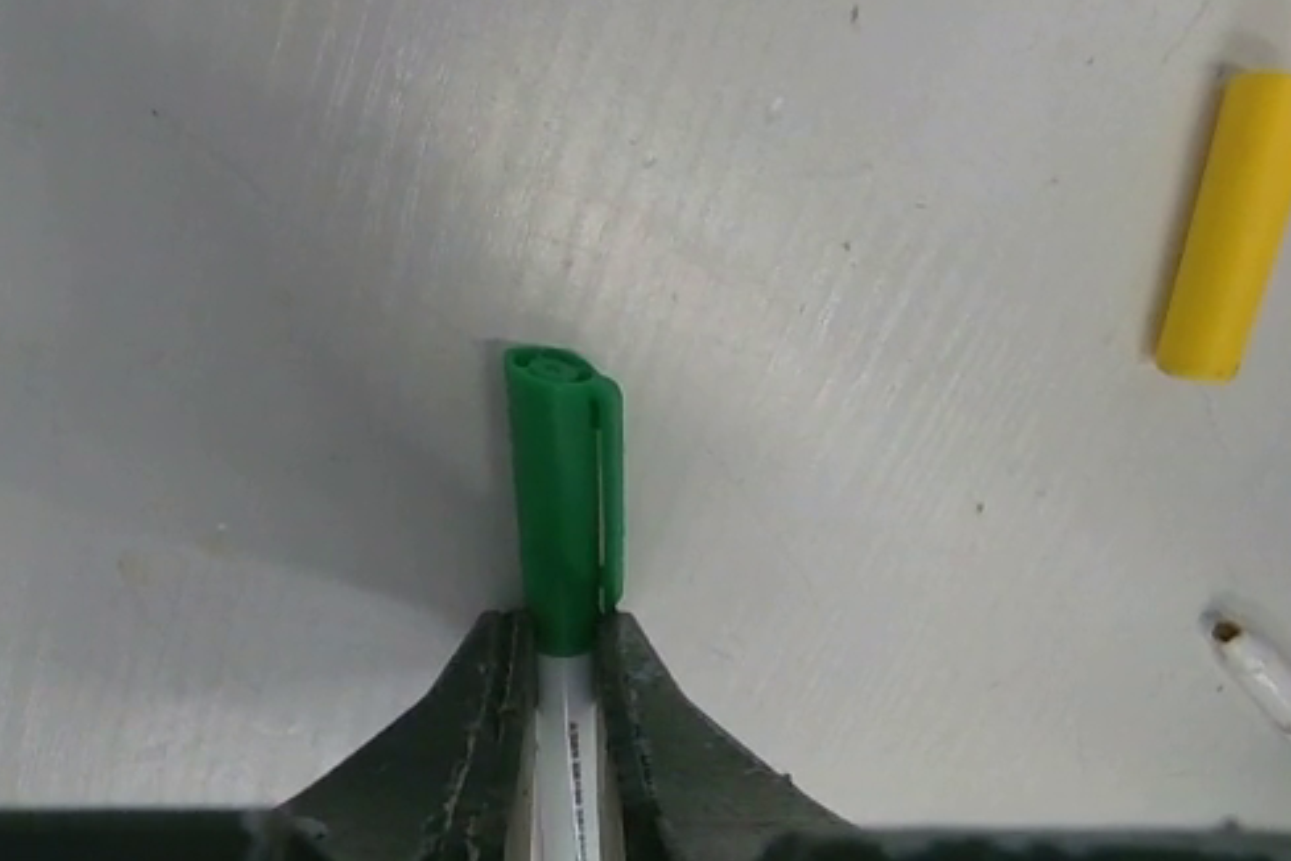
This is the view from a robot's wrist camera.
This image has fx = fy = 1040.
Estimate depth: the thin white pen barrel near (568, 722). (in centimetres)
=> The depth is 15.2 centimetres.
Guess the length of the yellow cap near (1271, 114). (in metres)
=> close to 0.041 metres
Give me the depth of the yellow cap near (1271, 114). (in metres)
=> Somewhere near 0.134 metres.
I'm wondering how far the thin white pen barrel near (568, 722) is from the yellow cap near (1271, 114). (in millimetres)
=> They're about 125 millimetres apart.
